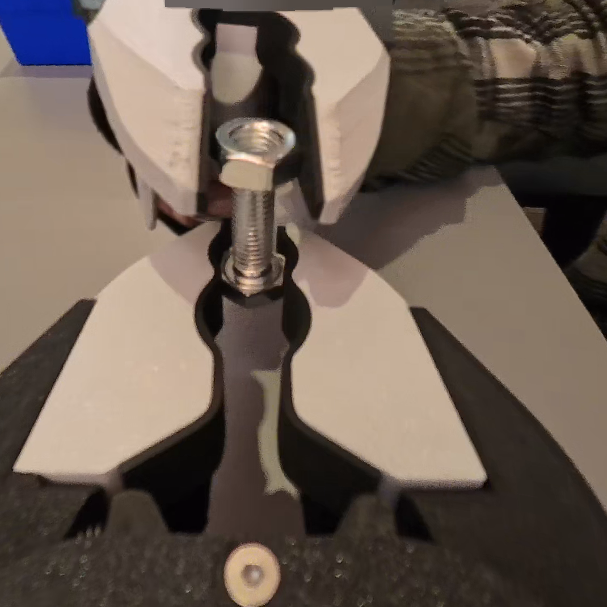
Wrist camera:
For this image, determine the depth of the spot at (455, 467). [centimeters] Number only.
7

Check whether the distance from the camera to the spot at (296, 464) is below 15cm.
Yes.

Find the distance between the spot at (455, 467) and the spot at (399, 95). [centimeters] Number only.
24

